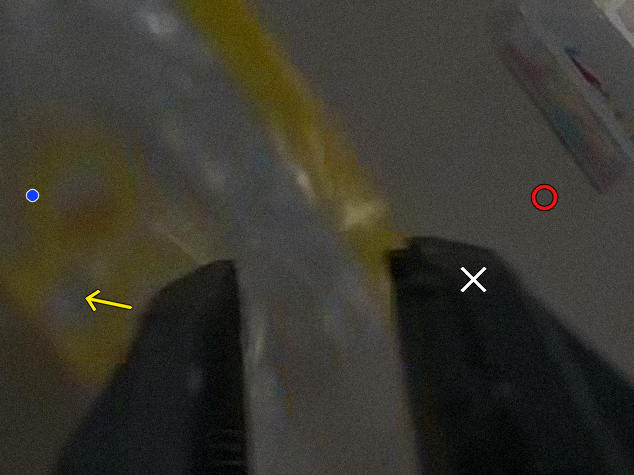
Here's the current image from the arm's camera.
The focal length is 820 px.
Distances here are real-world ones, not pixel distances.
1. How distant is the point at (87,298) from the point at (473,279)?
87 mm.
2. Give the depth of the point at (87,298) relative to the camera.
147 mm.
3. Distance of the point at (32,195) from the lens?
155 mm.
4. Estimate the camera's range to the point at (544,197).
335 mm.
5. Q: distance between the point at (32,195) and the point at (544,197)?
232 mm.
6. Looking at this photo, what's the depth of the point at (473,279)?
82 mm.
